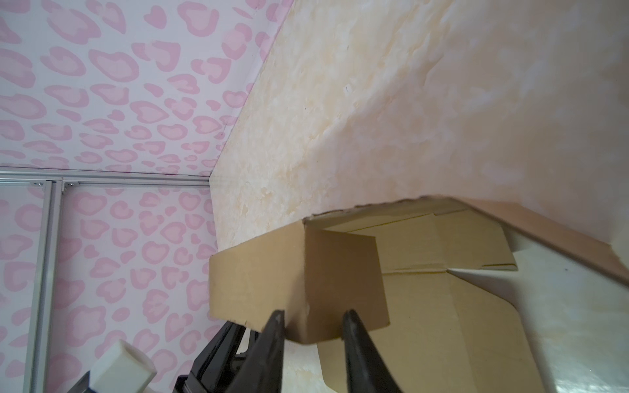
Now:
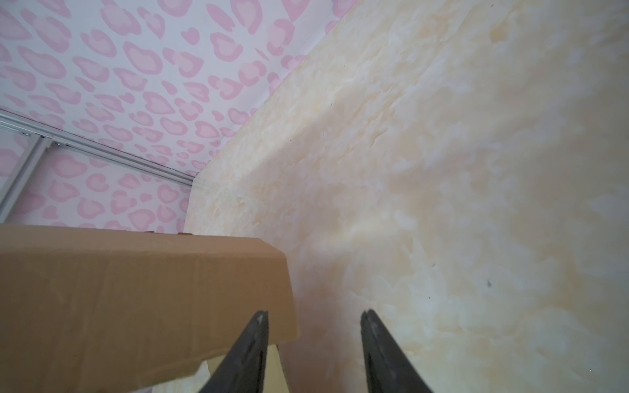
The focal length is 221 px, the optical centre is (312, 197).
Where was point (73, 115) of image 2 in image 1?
[72, 151]
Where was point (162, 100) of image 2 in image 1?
[152, 106]
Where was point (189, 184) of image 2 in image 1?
[206, 184]
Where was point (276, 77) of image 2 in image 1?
[265, 36]
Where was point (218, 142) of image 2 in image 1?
[222, 134]
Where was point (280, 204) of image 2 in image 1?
[314, 186]
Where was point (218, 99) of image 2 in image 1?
[208, 86]
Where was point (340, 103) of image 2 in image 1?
[361, 41]
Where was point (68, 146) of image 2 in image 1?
[81, 184]
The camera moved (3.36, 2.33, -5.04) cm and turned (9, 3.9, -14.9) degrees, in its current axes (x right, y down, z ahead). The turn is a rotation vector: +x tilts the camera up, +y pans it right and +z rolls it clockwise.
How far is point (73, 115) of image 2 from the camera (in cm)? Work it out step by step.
Match in image 1: (72, 151)
Lens distortion: small
Corrected for the turn = (72, 151) rotated by (-9, -3.9, 14.9) degrees = (65, 120)
Disparity in x = 65 - 73 = -8 px, too small to triangulate
Depth ~ 61.1 cm
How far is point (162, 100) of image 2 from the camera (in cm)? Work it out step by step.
Match in image 1: (152, 106)
Lens distortion: small
Corrected for the turn = (152, 106) rotated by (-9, -3.9, 14.9) degrees = (164, 102)
Disparity in x = 164 - 162 = 2 px, too small to triangulate
Depth ~ 58.1 cm
